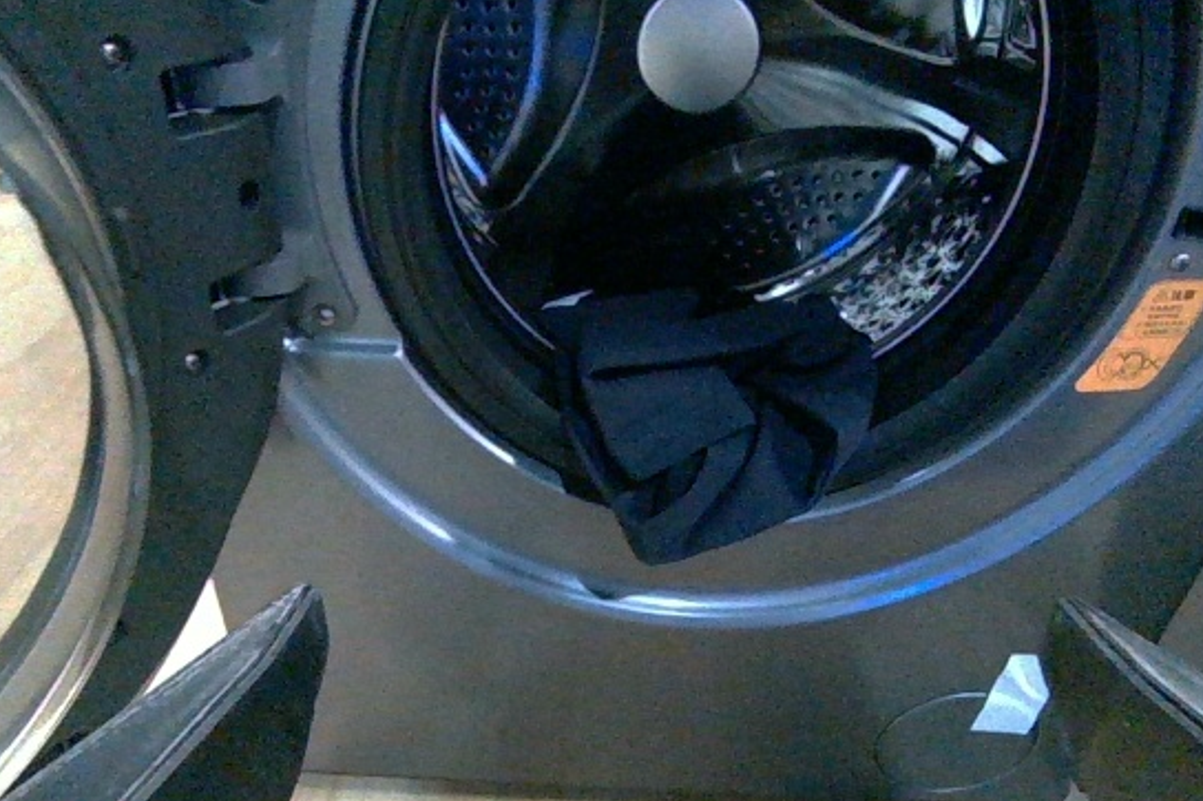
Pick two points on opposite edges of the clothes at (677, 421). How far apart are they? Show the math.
Real size ≈ 17.0 cm
Edges: (570, 436), (874, 395)
Size in pixels = √((874 − 570)² + (436 − 395)²) = 307 px
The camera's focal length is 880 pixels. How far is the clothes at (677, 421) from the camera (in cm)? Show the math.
Distance from the camera = focal length × real size ÷ size in pixels = 880 × 17.0 ÷ 307 = 48.7 cm
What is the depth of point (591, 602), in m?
0.537
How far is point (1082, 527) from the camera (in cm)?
49.7
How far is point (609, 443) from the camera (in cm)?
46.5
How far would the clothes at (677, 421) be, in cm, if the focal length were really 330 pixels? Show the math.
Distance from the camera = focal length × real size ÷ size in pixels = 330 × 17.0 ÷ 307 = 18.3 cm
